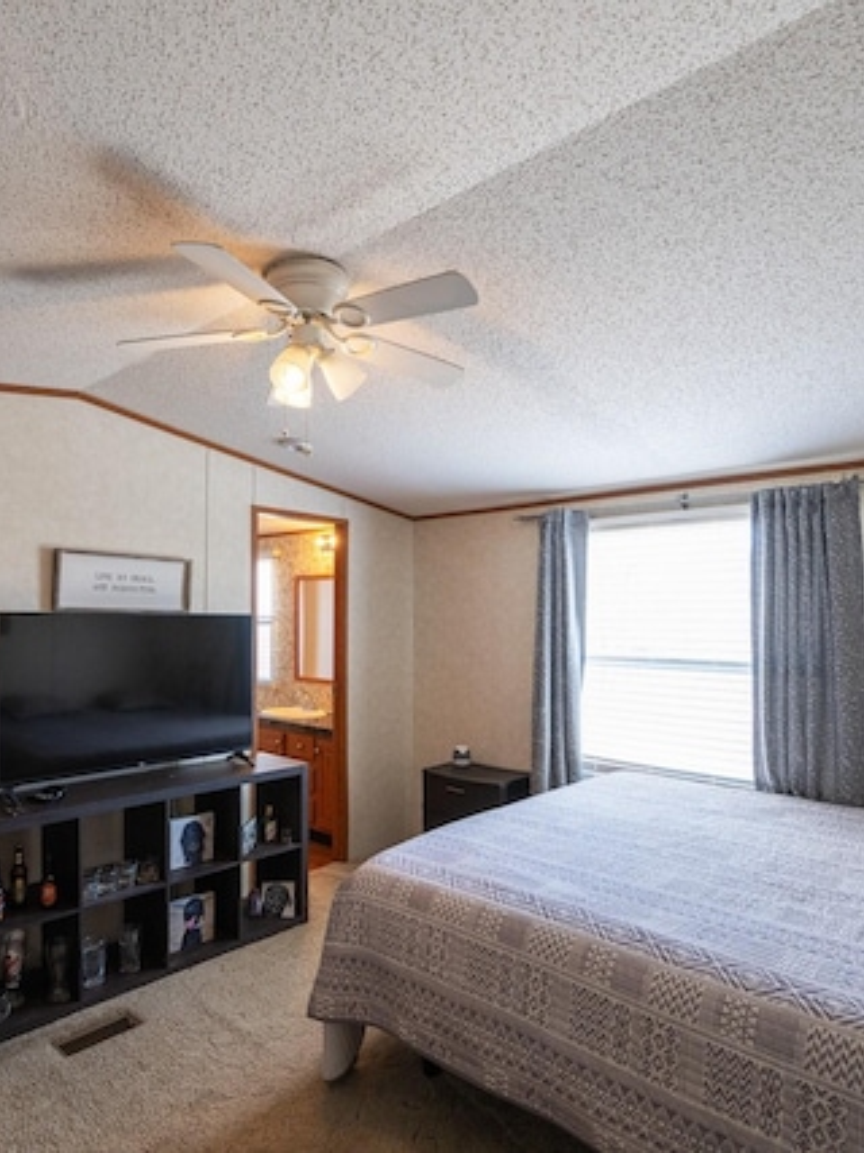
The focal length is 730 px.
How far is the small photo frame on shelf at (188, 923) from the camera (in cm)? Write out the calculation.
Edges: (191, 894), (191, 950)
True span ≈ 24.9 cm
Apparent span = 950 - 894 = 56 px
Distance = focal length * true span / apparent span = 730 * 24.9 / 56 = 324.6 cm
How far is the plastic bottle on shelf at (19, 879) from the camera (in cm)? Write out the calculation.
Edges: (18, 845), (18, 906)
True span ≈ 24.2 cm
Apparent span = 906 - 845 = 61 px
Distance = focal length * true span / apparent span = 730 * 24.2 / 61 = 289.6 cm
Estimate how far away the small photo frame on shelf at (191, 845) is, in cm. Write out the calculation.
Edges: (190, 814), (190, 867)
True span ≈ 24.1 cm
Apparent span = 867 - 814 = 53 px
Distance = focal length * true span / apparent span = 730 * 24.1 / 53 = 331.9 cm
